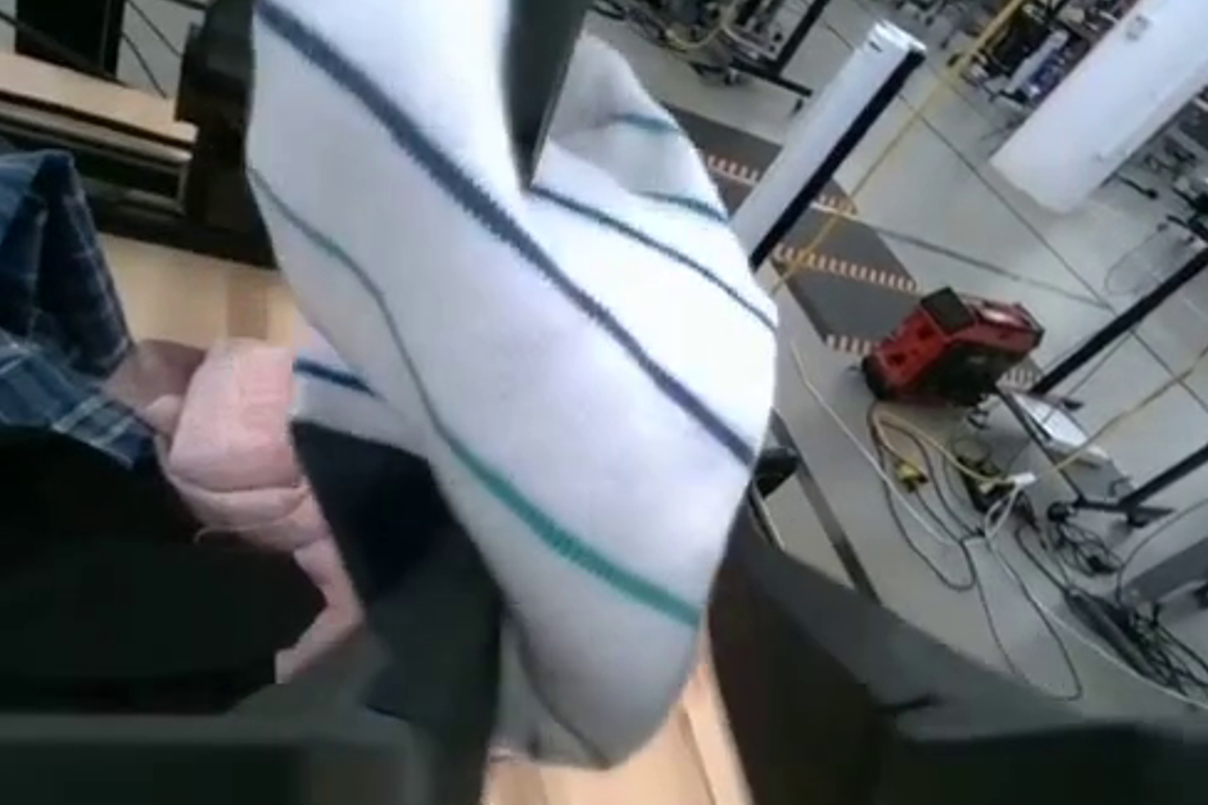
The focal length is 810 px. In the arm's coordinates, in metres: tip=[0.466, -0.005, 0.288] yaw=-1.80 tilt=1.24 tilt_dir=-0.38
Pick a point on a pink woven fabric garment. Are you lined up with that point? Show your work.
Pink woven fabric garment: at (209, 395)
Spot straight below the gripper: (598, 558)
Gap right in the image ~ -0.082 m
Gap up in the image ~ 0.219 m
Image right, in the arm's axes = (cos(yaw), sin(yaw)) = (cos(-1.80), sin(-1.80)) = (-0.227, -0.974)
Image up, in the arm's axes = (-sin(yaw), cos(yaw)) = (0.974, -0.227)
Move = gap right * image right + gap up * image up = -0.082 * (-0.227, -0.974) + 0.219 * (0.974, -0.227) = (0.232, 0.030) m
Goal = tip + move = (0.466, -0.005) + (0.232, 0.030) = (0.698, 0.025) m
Distance to move = sqrt(0.232**2 + 0.030**2) = 0.234 m
Lined up (within 0.02 m)? 0.234 >= 0.02, so no
